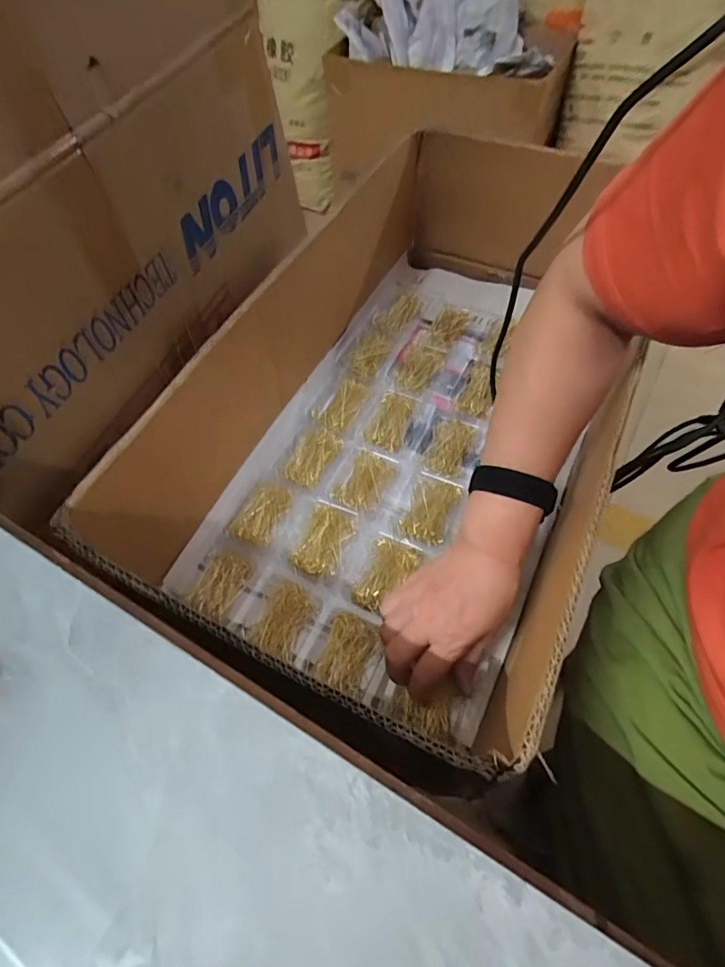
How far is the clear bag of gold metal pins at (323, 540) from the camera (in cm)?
49.1
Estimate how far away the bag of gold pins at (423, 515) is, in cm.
50.5
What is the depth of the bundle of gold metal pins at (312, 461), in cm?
55.2
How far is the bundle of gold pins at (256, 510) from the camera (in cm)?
51.8
